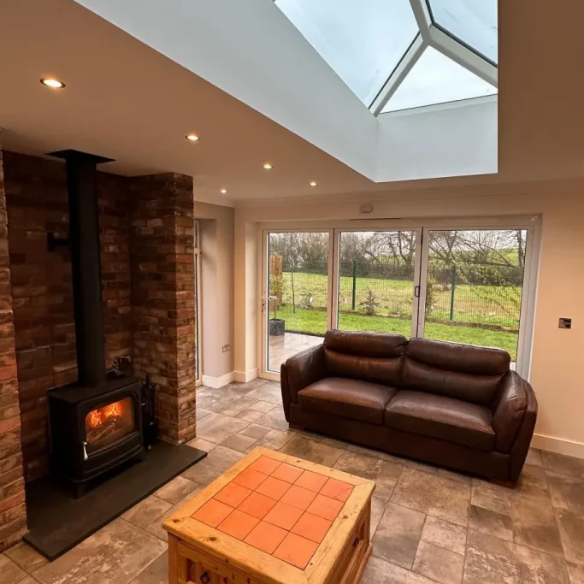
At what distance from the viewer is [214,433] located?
3640 mm

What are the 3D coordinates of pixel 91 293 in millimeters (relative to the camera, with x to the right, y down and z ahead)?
(-1418, 13, 2715)

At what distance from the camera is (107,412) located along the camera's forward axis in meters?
2.82

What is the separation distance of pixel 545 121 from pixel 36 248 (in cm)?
321

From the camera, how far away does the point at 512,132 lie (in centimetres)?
192

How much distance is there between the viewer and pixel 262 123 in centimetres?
187

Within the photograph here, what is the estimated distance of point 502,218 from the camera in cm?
358

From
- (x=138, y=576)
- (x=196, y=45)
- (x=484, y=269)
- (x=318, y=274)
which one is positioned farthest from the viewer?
(x=318, y=274)

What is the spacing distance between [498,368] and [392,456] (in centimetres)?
121

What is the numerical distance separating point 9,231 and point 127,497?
2.01 metres

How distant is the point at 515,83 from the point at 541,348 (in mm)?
2745

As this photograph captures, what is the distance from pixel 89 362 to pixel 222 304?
2198 mm

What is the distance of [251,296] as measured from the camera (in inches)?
197

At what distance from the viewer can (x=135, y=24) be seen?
114 cm

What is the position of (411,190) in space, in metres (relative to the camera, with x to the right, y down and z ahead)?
(1.18, -1.00, 3.78)

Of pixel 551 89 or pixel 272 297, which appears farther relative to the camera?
pixel 272 297

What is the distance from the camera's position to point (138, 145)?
2350 millimetres

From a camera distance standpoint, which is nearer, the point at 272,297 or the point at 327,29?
the point at 327,29

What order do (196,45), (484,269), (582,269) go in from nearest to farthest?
(196,45) → (582,269) → (484,269)

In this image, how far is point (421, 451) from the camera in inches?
124

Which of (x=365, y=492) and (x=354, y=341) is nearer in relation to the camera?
(x=365, y=492)

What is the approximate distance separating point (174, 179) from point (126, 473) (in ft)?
7.71

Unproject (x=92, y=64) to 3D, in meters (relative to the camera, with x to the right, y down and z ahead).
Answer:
(-0.68, -0.78, 1.31)
